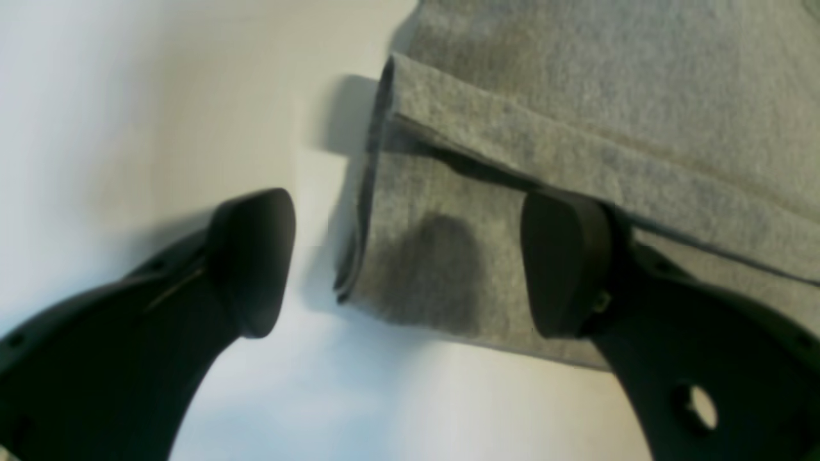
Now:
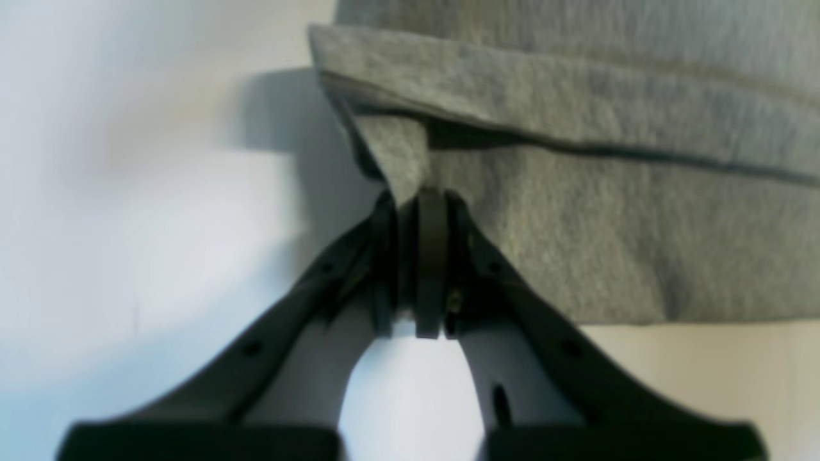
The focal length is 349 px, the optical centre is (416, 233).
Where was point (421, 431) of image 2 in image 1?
out of view
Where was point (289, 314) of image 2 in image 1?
on the gripper
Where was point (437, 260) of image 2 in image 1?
moved
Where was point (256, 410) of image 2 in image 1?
on the gripper
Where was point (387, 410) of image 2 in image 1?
out of view
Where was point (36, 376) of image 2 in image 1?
out of view
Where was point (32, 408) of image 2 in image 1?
out of view
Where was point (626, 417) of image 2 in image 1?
on the gripper
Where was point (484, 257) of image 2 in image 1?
on the gripper
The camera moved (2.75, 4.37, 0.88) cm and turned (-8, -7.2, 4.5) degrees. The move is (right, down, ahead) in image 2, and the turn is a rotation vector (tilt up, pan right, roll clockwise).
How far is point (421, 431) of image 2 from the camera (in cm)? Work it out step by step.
Same point in image 1: out of view, so can't triangulate
Depth ≈ 12.2 cm
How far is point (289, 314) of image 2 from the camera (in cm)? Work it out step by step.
Same point in image 1: it moves with the camera, so can't triangulate
Depth ≈ 6.9 cm
